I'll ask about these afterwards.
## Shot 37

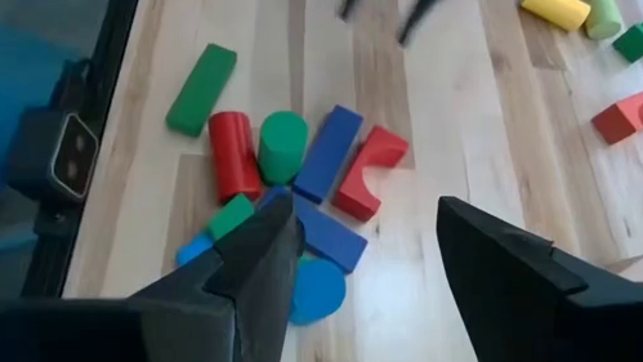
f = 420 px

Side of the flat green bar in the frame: left.
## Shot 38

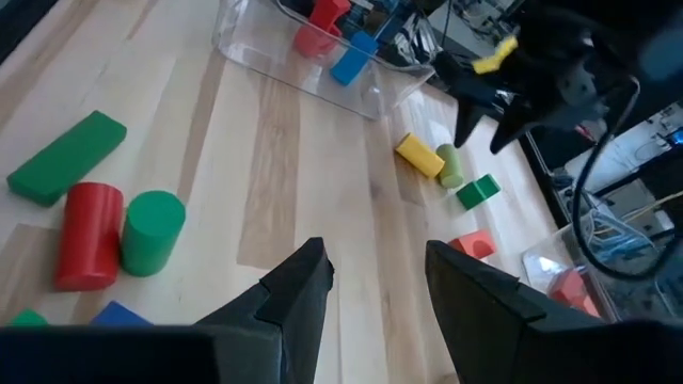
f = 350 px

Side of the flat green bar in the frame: left.
